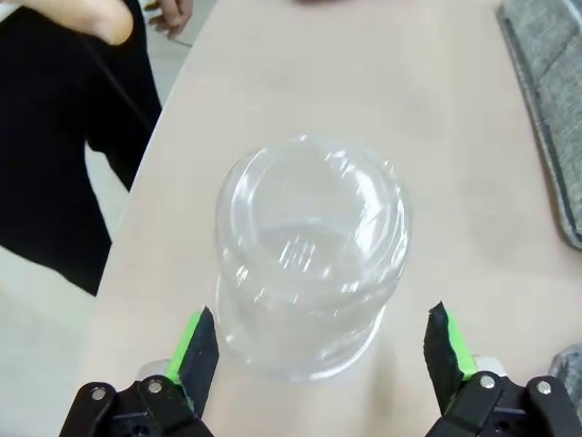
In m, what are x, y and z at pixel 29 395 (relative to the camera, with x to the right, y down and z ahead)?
(-0.808, 0.540, 0.898)

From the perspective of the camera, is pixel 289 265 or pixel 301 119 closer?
pixel 289 265

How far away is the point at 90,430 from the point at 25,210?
0.391 meters

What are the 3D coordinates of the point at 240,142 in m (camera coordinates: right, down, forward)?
(-0.033, -0.048, 0.242)

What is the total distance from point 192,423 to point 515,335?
0.194 meters

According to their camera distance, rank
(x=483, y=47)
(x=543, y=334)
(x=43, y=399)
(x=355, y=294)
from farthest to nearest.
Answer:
1. (x=43, y=399)
2. (x=483, y=47)
3. (x=543, y=334)
4. (x=355, y=294)

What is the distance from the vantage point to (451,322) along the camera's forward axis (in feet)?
0.404

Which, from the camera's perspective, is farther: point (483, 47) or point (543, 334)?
point (483, 47)

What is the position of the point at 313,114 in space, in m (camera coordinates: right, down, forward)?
(0.015, -0.070, 0.253)

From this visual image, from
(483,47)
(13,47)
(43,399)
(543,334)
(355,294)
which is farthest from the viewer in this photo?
(43,399)

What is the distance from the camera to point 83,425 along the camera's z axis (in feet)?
0.254

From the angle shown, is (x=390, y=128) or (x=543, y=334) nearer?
(x=543, y=334)

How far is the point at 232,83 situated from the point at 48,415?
1.143 m

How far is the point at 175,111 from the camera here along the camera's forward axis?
0.252 metres

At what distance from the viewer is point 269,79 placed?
10.47 inches

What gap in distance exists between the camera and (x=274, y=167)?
11.2cm

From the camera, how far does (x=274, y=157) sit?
113mm

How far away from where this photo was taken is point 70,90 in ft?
1.100

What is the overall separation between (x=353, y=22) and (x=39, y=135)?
32.1 cm

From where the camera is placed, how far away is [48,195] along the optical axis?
389 mm

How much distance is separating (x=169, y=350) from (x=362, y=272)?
13.3cm

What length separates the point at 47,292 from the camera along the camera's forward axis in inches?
40.82

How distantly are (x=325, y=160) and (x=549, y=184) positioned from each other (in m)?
0.219
